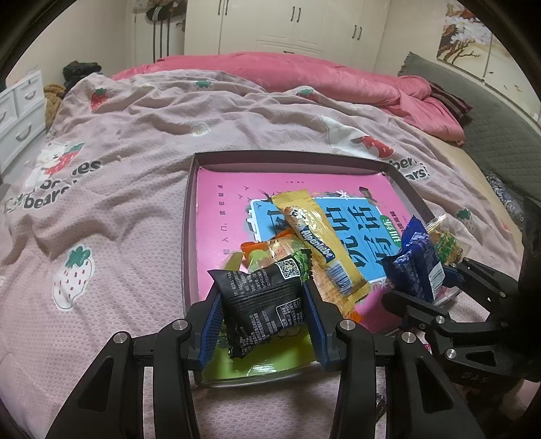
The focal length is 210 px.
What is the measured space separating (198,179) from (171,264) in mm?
104

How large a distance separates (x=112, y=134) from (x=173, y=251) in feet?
0.868

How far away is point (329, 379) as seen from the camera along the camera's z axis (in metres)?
0.122

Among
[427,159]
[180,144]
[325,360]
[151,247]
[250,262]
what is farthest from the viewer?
[427,159]

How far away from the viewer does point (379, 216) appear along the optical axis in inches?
9.49

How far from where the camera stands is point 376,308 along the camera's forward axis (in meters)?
0.162

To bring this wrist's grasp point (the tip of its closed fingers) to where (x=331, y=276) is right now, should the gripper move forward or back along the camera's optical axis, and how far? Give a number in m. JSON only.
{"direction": "forward", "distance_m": 0.024}

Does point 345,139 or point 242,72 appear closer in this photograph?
point 345,139

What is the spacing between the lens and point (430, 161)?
372 mm

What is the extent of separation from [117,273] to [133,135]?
0.748ft

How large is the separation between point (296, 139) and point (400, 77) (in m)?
1.530

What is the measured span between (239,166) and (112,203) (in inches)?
6.10

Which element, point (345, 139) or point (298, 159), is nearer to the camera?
point (298, 159)

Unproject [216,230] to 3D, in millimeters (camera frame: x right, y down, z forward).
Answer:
(-46, -1, 190)

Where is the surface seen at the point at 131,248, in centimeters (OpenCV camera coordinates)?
(-12.6, 1.6, 16.6)

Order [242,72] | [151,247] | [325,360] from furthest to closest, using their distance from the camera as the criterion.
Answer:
1. [242,72]
2. [151,247]
3. [325,360]

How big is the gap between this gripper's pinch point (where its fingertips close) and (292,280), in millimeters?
23

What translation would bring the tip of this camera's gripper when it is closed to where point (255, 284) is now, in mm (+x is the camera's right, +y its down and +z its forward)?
(-5, -7, -24)

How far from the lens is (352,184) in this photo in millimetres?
272

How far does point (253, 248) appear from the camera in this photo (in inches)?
6.19

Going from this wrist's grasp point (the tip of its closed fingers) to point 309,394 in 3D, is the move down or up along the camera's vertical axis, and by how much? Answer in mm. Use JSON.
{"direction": "down", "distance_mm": 83}

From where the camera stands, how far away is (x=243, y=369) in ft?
0.359

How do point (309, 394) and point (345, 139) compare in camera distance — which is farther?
point (345, 139)

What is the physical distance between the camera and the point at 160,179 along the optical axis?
0.214 m

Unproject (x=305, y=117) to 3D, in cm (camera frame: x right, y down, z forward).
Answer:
(7.2, -21.0, 33.9)

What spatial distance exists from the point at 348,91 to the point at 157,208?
73.0 centimetres

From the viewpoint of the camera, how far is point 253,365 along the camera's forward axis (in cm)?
11.2
